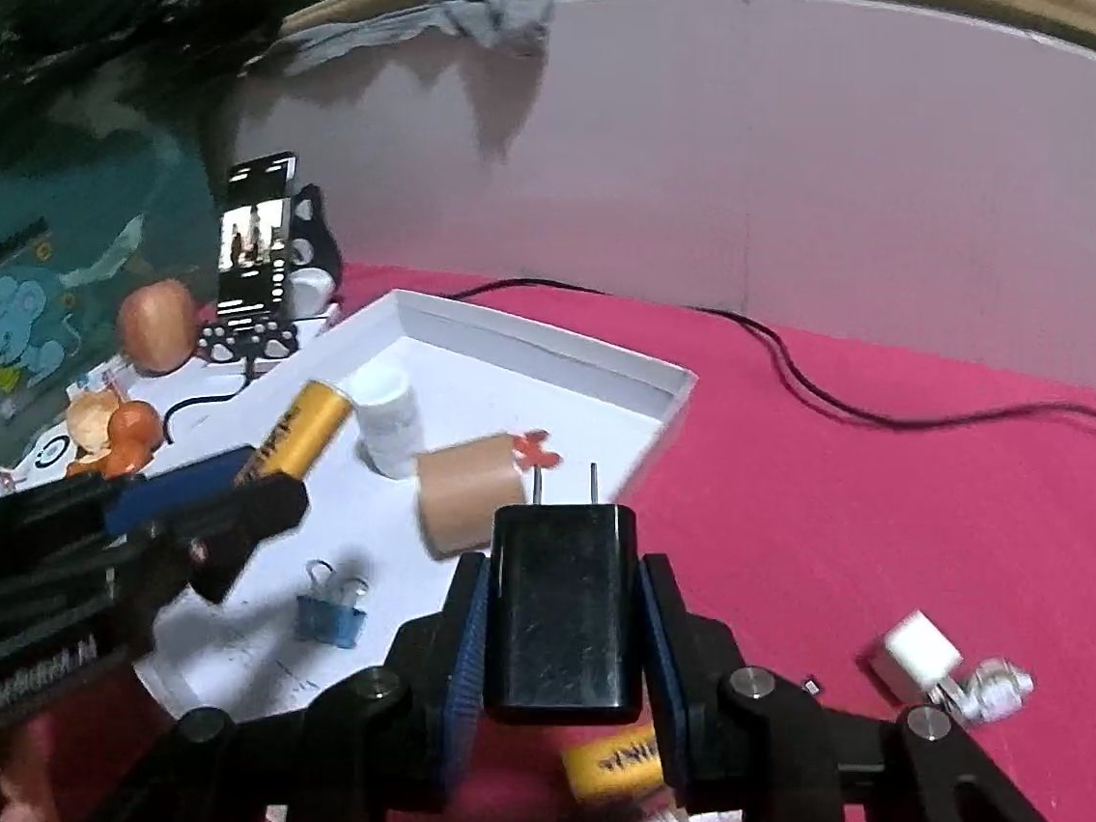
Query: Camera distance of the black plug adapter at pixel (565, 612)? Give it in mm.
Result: About 104 millimetres from the camera.
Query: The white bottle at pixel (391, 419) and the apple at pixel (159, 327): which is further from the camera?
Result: the apple
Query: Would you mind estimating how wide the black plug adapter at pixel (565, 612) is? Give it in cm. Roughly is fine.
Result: It measures about 3 centimetres.
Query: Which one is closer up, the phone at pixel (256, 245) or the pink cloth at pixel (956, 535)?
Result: The pink cloth, it seems.
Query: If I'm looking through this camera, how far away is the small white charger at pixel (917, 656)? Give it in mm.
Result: 189 millimetres.
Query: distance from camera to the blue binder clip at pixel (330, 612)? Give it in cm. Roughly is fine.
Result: Around 25 centimetres.
